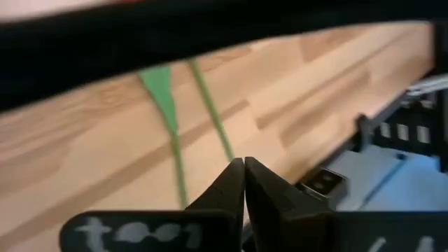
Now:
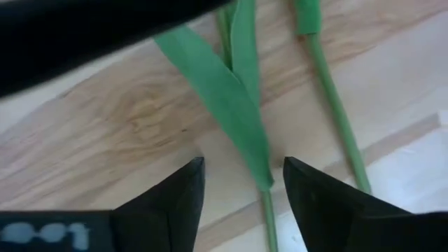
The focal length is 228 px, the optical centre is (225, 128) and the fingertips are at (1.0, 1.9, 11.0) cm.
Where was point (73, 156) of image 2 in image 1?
[62, 111]
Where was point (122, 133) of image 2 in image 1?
[95, 99]
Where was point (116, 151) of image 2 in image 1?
[90, 110]
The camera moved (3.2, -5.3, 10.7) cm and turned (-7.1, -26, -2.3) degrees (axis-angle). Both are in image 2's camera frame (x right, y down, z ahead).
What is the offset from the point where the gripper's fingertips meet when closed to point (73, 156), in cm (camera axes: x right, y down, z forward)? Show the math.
Match in image 1: (62, 111)
Lens distortion: small
Without the rotation = (62, 111) rotated by (7.1, 26, 2.3) degrees = (186, 84)
Parallax in x = 186 - 73 = 113 px
Pixels from centre = 186 - 225 = -39 px
Depth = (focal length · move right - pixels from centre · move ahead) / parallax = (228 · 3.2 - (-39) · 10.7) / 113 = (729.6 - (-417.3)) / 113 = 1146.9 / 113 = 10.1 cm
Right of the camera = (x - centre x) · depth / focal length = (73 - 225) · 10.1 / 228 = -6.7 cm
Down from the camera = (y - centre y) · depth / focal length = (156 - 128) · 10.1 / 228 = 1.2 cm
From the fingertips = (right, down, depth) - fingertips = (-6.7, 1.2, 10.1) - (1.0, 1.9, 11.0) = (-7.7, -0.7, -0.9) cm
If I closed now, would that point be between the fingertips? no
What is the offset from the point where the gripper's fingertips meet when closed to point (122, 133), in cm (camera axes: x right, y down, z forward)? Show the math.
Match in image 1: (95, 99)
Lens distortion: small
Without the rotation = (95, 99) rotated by (7.1, 26, 2.3) degrees = (211, 72)
Parallax in x = 211 - 122 = 89 px
Pixels from centre = 211 - 225 = -14 px
Depth = (focal length · move right - pixels from centre · move ahead) / parallax = (228 · 3.2 - (-14) · 10.7) / 89 = (729.6 - (-149.8)) / 89 = 879.4 / 89 = 9.9 cm
Right of the camera = (x - centre x) · depth / focal length = (122 - 225) · 9.9 / 228 = -4.5 cm
Down from the camera = (y - centre y) · depth / focal length = (133 - 128) · 9.9 / 228 = 0.2 cm
From the fingertips = (right, down, depth) - fingertips = (-4.5, 0.2, 9.9) - (1.0, 1.9, 11.0) = (-5.5, -1.7, -1.1) cm
If I closed now, would that point be between the fingertips? no
